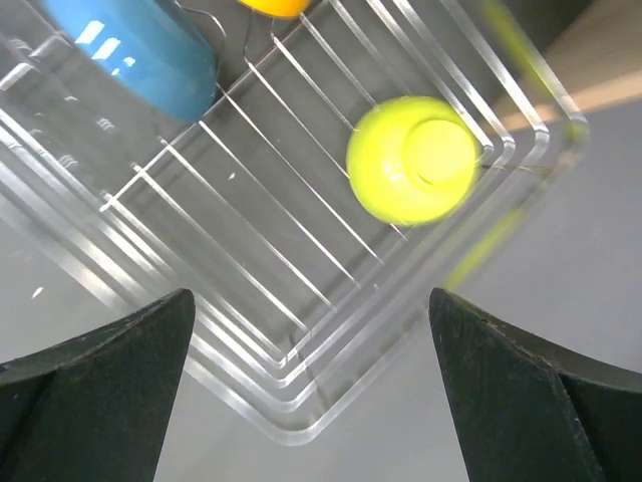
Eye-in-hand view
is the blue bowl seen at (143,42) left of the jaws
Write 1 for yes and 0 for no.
1

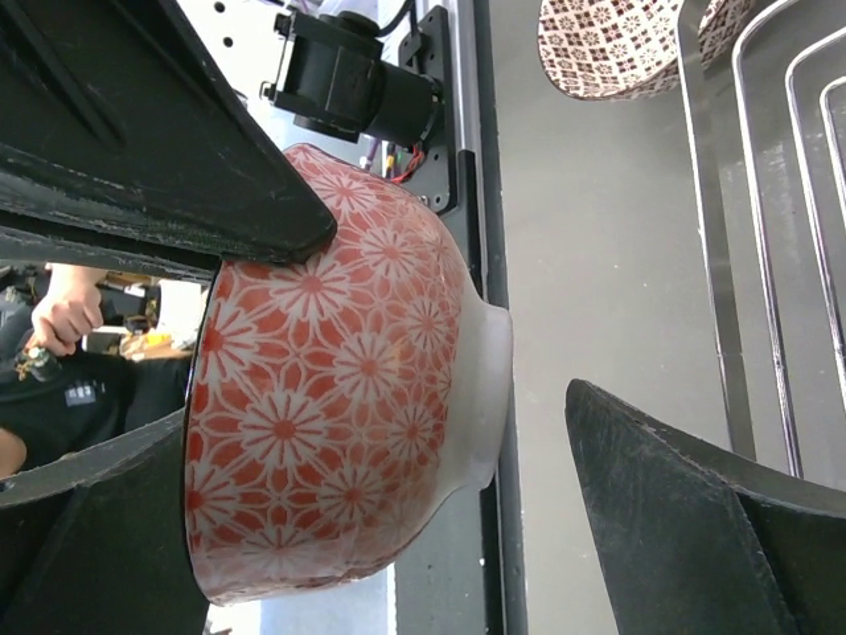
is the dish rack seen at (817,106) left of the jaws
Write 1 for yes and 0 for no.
0

